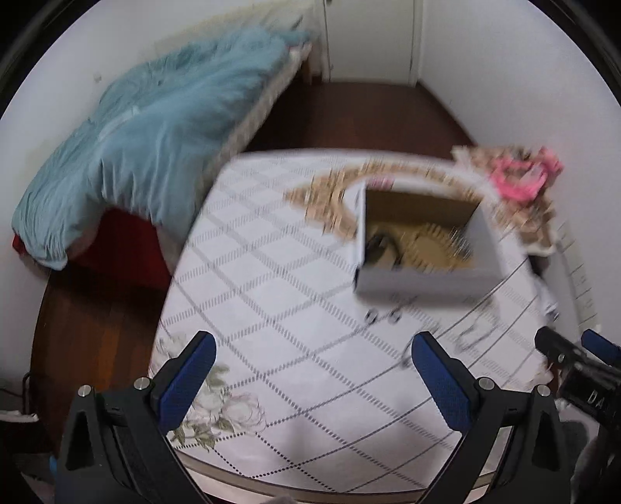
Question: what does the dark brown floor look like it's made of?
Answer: wood, by the look of it

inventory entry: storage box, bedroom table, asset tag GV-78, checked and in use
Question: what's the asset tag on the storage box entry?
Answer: the asset tag is GV-78.

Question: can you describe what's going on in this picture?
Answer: it's a bedroom seen from above a table with a white patterned cover, with gripper fingers with blue pads reaching in at the bottom. a box with a few small items sits on the table, next to some loose bits. behind it there's a bed with rumpled bedding, a dark floor and a white door.

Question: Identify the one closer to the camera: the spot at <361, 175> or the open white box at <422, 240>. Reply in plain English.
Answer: Of the spot at <361, 175> and the open white box at <422, 240>, the one in front from the camera's view is the open white box at <422, 240>.

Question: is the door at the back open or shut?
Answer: the door looks shut.

